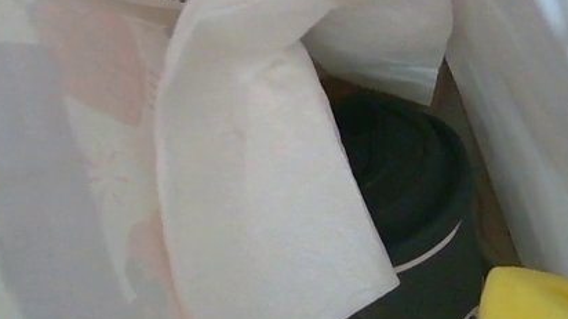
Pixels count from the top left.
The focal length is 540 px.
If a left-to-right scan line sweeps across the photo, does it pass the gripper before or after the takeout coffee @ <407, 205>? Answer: Before
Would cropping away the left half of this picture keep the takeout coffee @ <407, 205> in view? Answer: Yes
